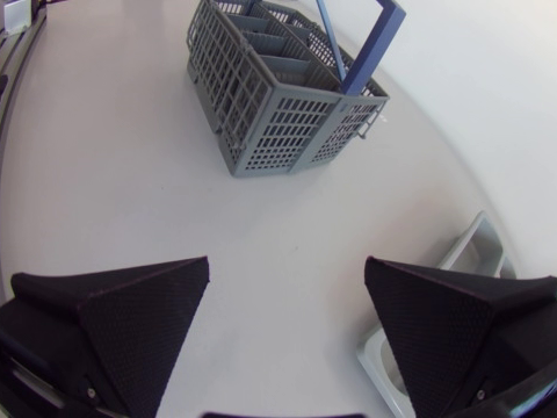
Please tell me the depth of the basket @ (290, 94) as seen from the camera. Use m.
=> 0.185 m
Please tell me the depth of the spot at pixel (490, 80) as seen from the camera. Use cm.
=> 45.5 cm
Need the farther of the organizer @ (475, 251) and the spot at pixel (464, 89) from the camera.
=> the spot at pixel (464, 89)
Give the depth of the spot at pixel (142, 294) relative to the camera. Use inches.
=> 2.5 in
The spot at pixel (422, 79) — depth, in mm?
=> 612 mm
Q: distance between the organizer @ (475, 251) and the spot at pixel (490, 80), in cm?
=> 45.9 cm
